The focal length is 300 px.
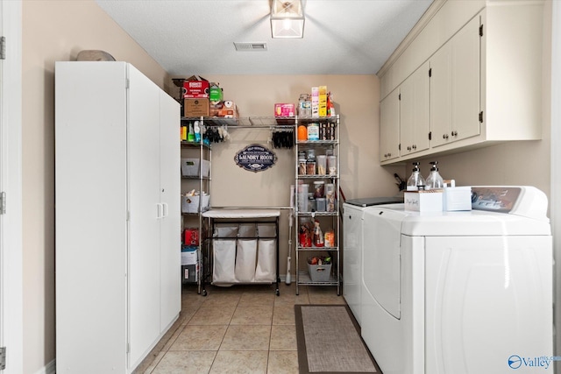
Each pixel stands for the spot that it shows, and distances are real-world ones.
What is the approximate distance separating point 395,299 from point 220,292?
7.31 feet

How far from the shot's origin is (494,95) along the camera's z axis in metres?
1.71

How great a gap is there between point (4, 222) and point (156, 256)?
0.90 m

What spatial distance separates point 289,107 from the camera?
10.9 feet

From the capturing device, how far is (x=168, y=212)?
242cm

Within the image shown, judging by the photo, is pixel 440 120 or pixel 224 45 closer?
pixel 440 120

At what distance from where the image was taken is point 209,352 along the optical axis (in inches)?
84.8

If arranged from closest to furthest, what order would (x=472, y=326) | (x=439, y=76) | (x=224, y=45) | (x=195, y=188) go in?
(x=472, y=326), (x=439, y=76), (x=224, y=45), (x=195, y=188)

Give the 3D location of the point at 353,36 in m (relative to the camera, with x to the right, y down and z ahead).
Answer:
(0.67, -1.39, 2.73)

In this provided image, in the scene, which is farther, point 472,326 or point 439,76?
point 439,76

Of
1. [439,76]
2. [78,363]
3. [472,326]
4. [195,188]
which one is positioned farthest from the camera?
[195,188]

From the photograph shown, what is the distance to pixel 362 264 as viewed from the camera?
91.2 inches

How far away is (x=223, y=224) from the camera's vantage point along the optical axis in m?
3.63

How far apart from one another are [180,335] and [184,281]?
0.93 m

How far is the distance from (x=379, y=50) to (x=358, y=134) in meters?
1.02

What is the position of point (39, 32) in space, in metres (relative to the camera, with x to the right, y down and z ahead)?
(-1.43, -0.92, 1.77)

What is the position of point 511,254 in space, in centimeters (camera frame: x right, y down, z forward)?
(111, 32, 143)

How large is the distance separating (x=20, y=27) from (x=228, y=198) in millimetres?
2449

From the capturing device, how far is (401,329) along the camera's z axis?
1556 millimetres

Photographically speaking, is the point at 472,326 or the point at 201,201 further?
the point at 201,201

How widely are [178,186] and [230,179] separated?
1100mm

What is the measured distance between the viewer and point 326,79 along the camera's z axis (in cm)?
369

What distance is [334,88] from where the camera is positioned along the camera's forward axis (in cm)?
370
